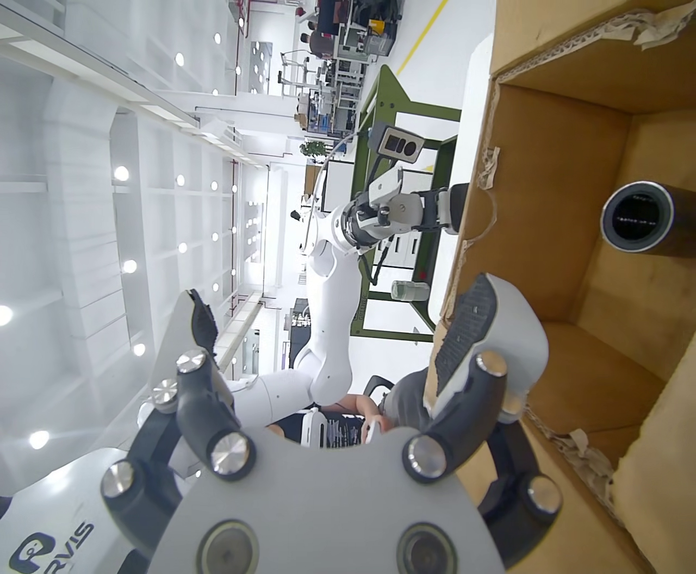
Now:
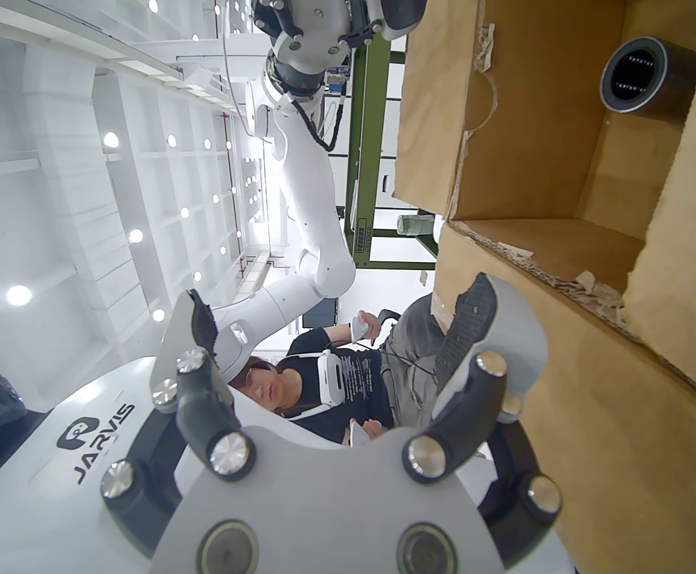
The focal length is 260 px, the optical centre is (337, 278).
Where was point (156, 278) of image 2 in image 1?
[142, 310]
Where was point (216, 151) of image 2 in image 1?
[221, 193]
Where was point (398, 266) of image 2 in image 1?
[391, 336]
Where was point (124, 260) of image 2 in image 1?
[114, 289]
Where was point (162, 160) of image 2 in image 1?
[168, 196]
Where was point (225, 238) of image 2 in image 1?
[219, 275]
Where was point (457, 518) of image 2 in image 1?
on the gripper
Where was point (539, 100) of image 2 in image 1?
[538, 217]
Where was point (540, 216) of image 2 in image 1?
hidden
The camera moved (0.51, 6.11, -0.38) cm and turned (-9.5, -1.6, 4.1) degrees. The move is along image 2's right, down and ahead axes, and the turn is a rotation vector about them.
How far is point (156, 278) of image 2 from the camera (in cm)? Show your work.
In image 1: (142, 310)
Lens distortion: small
Without the rotation = (142, 310) rotated by (9.5, 1.6, -4.1) degrees = (156, 280)
Shift in y = 280 - 278 = 2 px, too small to triangulate
Estimated depth: about 460.3 cm
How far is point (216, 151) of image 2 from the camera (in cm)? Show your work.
In image 1: (221, 193)
Lens distortion: small
Without the rotation = (221, 193) rotated by (9.5, 1.6, -4.1) degrees = (214, 153)
Shift in x = 214 - 216 = -2 px, too small to triangulate
Estimated depth: about 614.5 cm
